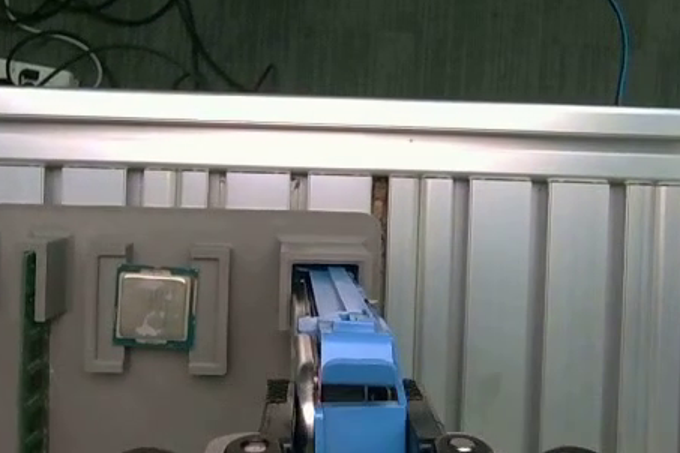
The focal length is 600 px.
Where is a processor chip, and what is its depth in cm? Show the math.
Pixel: (155, 296)
Edges: (153, 345), (157, 267)
Span in pixels = sqrt((157 - 153)^2 + (345 - 267)^2) = 78 px
True span ≈ 3.6 cm
Distance = focal length * true span / span in pixels = 600 * 3.6 / 78 = 27.7 cm
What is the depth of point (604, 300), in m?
0.296
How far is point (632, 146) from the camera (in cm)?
29.7
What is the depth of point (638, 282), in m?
0.297
